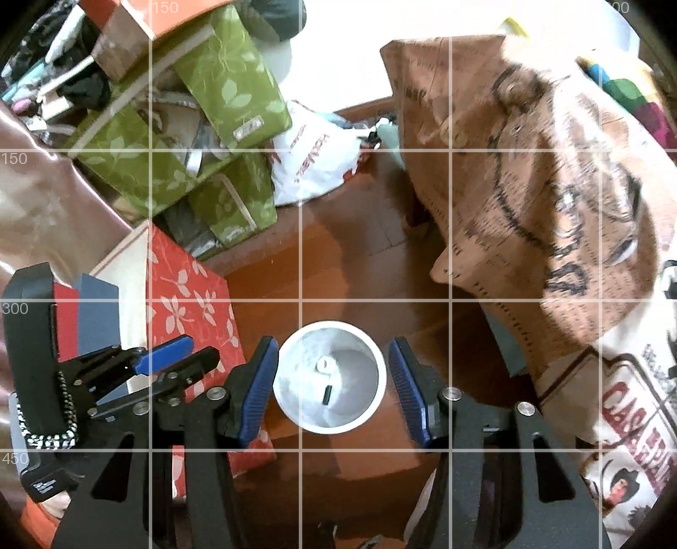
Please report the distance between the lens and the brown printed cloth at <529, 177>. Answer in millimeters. about 159 mm
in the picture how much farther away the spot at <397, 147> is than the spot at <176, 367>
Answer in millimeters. about 473 mm
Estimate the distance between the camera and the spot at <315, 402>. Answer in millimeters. about 521 mm
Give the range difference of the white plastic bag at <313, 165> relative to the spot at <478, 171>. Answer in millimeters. about 472 mm
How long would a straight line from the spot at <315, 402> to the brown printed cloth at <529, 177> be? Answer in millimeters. about 542 mm
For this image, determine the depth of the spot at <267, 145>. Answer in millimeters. about 707 mm
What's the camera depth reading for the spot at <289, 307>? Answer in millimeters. about 658 mm
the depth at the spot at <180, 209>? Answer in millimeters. about 635 mm
